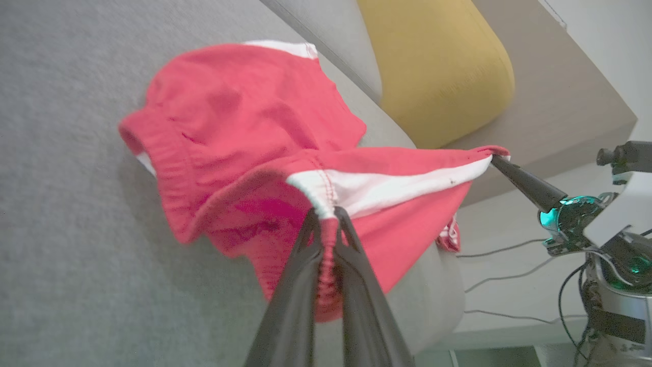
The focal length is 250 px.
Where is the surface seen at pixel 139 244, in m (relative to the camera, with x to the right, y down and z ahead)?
(-0.102, 0.027, 0.133)

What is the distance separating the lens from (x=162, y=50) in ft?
0.597

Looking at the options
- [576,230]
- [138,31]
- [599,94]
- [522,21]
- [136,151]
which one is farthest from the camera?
[522,21]

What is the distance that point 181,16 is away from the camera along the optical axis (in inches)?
8.24

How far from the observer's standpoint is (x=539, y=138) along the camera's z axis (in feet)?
2.561

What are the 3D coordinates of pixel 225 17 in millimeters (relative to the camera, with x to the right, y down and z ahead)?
(-106, -188, 257)

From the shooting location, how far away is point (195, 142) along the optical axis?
162 mm

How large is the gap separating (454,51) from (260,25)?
616mm

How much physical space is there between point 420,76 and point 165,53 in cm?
73.4

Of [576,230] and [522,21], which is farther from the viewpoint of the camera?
[522,21]

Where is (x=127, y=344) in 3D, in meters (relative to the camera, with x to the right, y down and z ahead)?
(-0.097, 0.073, 0.117)

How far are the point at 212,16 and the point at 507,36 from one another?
101.8 centimetres

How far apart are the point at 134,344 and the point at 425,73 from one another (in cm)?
84.8

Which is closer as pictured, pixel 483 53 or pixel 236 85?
pixel 236 85

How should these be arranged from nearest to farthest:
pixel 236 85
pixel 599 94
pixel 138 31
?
pixel 138 31 → pixel 236 85 → pixel 599 94

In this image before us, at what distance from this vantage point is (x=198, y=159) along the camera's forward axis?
0.147m

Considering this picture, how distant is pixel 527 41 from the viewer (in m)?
0.795

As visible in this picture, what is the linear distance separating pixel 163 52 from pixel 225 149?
0.314ft

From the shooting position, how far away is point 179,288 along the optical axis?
14.2 centimetres

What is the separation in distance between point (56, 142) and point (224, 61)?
0.148m

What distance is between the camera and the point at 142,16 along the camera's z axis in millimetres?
179

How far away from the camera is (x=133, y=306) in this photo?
0.404ft

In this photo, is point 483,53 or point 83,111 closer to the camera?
point 83,111
